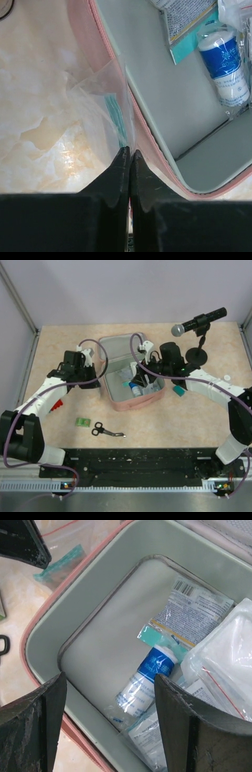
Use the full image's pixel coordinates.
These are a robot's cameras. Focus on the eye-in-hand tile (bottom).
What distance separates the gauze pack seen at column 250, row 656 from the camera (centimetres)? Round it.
roughly 23 centimetres
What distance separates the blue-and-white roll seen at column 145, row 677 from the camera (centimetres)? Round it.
roughly 25 centimetres
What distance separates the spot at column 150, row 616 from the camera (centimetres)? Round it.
roughly 29 centimetres
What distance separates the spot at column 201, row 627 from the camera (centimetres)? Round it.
roughly 27 centimetres
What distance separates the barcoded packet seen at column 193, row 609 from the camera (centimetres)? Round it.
roughly 27 centimetres
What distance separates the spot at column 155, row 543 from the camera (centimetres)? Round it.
roughly 28 centimetres
